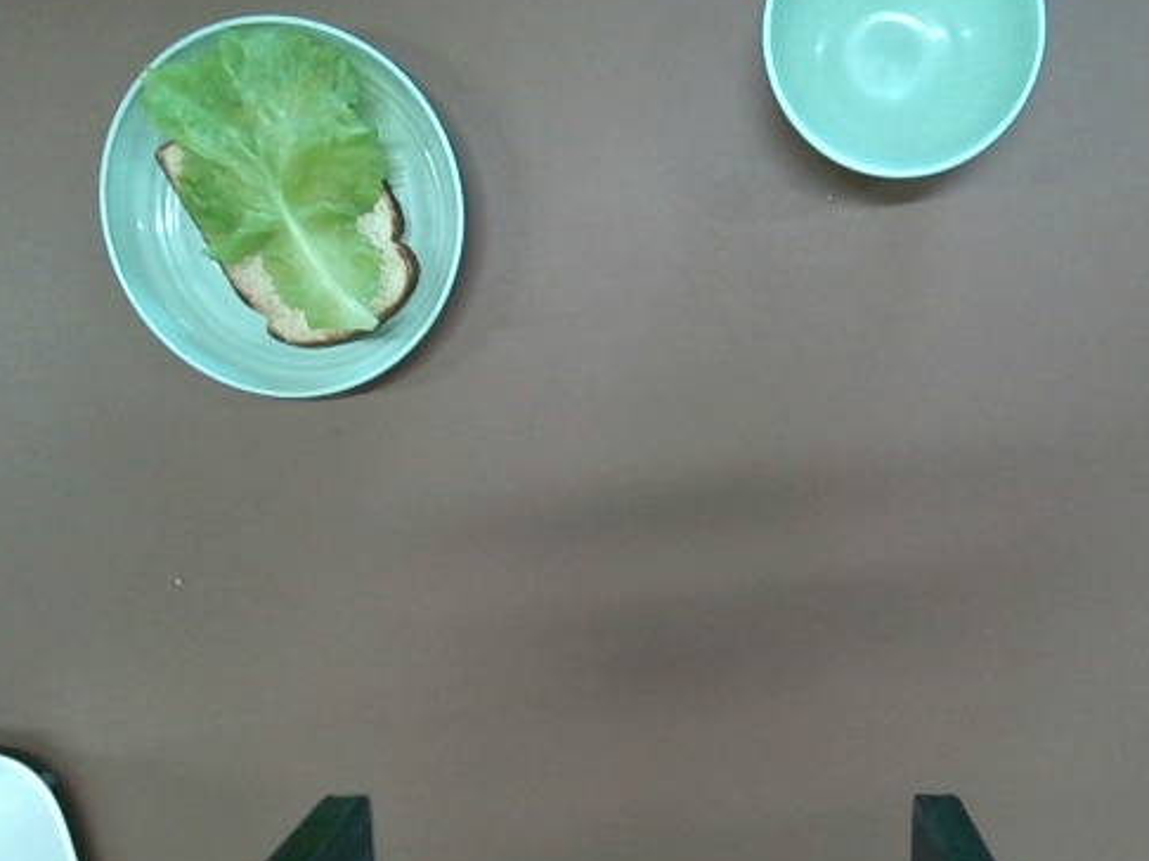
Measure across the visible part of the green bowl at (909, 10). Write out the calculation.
Physical size ≈ 13.5 cm
Opposite edges: (764, 34), (1043, 34)
Size in the image = 1043 - 764 = 279 px
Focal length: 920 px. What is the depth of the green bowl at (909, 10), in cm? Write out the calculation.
Depth = focal length * physical size / size in the image = 920 * 13.5 / 279 = 44.5 cm
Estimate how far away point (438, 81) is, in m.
0.499
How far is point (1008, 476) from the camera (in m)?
0.520
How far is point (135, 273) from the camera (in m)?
0.501
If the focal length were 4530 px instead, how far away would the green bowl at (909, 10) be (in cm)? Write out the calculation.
Depth = focal length * physical size / size in the image = 4530 * 13.5 / 279 = 219.2 cm
